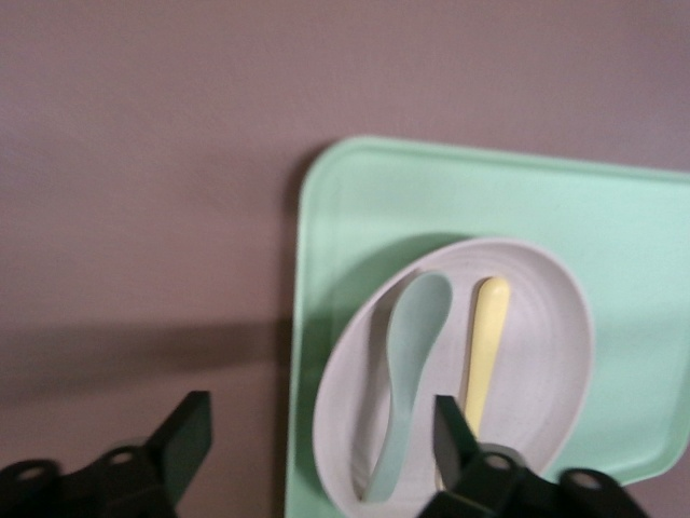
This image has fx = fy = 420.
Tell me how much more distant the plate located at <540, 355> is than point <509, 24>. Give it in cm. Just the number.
5.3
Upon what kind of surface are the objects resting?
A plain, pinkish-brown surface
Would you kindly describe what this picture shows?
The picture shows a pale plate holding a blue-green spoon and a yellow-handled utensil on a light green tray, with black gripper fingers at the lower edge of the view.
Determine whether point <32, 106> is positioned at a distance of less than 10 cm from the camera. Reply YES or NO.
NO
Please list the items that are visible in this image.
The visible items are a light green tray, a pale plate, a blue-green spoon, a yellow-handled utensil and black gripper fingers.
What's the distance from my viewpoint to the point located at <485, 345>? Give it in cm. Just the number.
26.7
